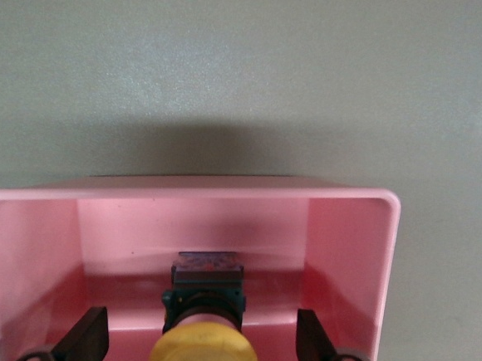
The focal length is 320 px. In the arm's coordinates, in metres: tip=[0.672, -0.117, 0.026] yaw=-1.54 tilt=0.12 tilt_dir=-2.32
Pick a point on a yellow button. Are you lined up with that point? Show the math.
Yellow button: at (201, 360)
Going straight down, the gripper lands at: (203, 289)
Offset right in the picture ~ -0.003 m
Offset up in the picture ~ 0.016 m, ignoring height (the point only appears below the landing spot because of the viewpoint)
Picture right, in the arm's axes = (cos(yaw), sin(yaw)) = (cos(-1.54), sin(-1.54)) = (0.031, -1.000)
Picture up, in the arm's axes = (-sin(yaw), cos(yaw)) = (1.000, 0.031)
Move = offset right * picture right + offset up * picture up = -0.003 * (0.031, -1.000) + 0.016 * (1.000, 0.031) = (0.016, 0.003) m
New position = tip + move = (0.672, -0.117) + (0.016, 0.003) = (0.688, -0.114) m
Length of the move = sqrt(0.016**2 + 0.003**2) = 0.016 m
Lined up (within 0.02 m)? 0.016 < 0.02, so yes
